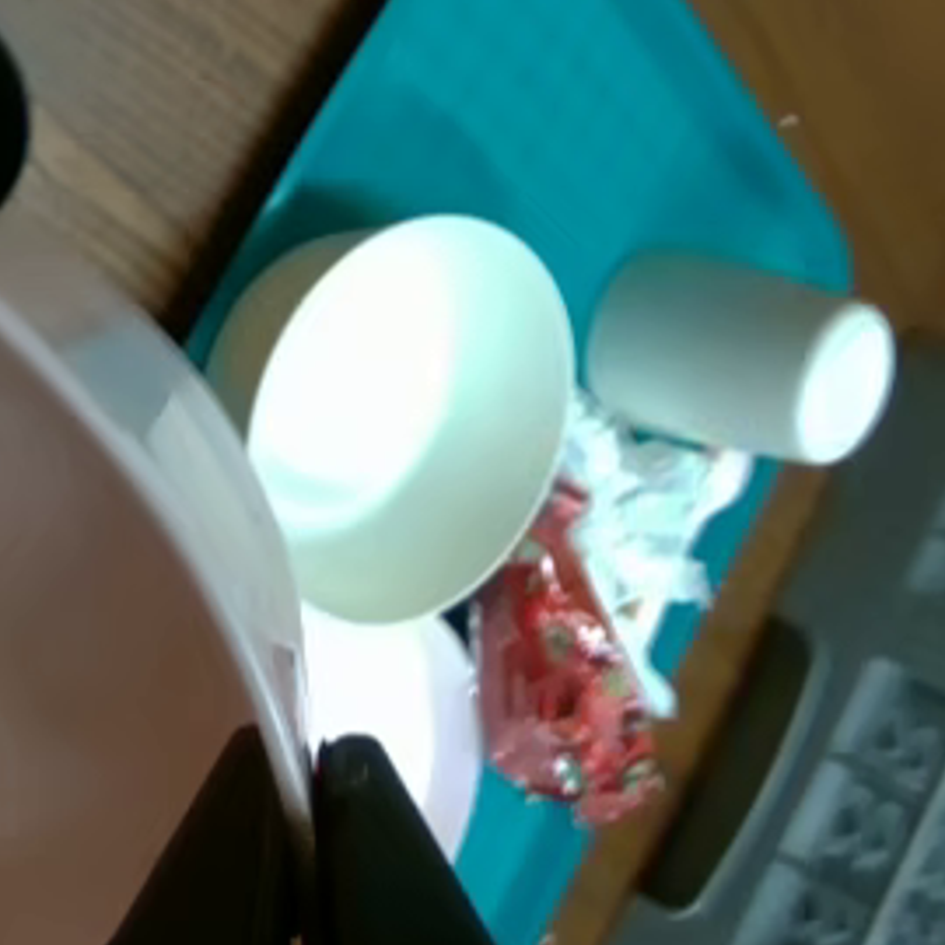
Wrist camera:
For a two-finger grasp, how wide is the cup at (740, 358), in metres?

0.062

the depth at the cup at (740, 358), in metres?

0.385

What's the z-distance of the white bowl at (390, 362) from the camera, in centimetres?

35.9

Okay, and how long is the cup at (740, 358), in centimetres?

10.2

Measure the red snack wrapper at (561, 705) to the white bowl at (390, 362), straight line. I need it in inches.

5.1

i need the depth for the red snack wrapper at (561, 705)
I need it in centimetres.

38.0

